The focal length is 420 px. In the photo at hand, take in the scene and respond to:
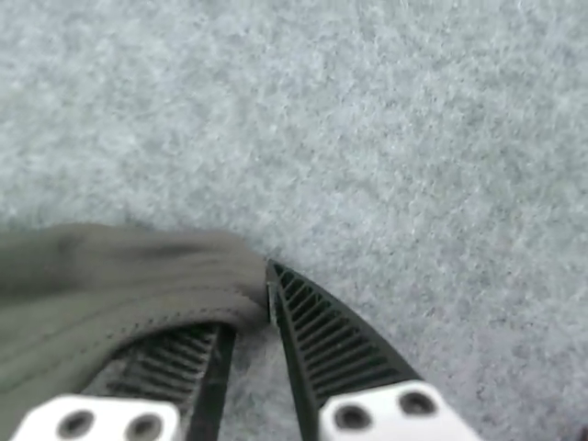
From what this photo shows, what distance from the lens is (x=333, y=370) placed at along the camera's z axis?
8.8cm

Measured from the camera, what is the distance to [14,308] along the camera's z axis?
0.11 m

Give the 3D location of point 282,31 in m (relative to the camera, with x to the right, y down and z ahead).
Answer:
(-0.002, -0.054, 0.121)

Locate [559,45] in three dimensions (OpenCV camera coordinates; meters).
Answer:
(0.087, -0.055, 0.133)

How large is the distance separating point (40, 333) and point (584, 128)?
0.564 ft

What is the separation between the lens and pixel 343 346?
0.307 feet

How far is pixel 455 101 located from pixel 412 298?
6.1 cm

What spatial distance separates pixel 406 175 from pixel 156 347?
84 millimetres

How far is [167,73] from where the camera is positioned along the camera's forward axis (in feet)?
0.39

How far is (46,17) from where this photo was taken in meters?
0.11

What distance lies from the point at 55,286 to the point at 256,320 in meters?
0.05

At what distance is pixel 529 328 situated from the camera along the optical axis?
0.13 metres

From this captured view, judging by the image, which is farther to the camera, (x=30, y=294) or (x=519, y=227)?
(x=519, y=227)

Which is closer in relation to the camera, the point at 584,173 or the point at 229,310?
the point at 229,310

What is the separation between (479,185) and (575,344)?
6.1 cm

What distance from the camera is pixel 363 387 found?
8.2 cm

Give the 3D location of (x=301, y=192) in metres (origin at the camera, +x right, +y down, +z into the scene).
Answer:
(0.004, -0.007, 0.122)

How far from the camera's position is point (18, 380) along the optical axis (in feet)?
0.34

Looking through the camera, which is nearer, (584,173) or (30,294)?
(30,294)

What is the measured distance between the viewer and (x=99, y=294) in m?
0.11

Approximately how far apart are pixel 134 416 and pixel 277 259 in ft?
0.19
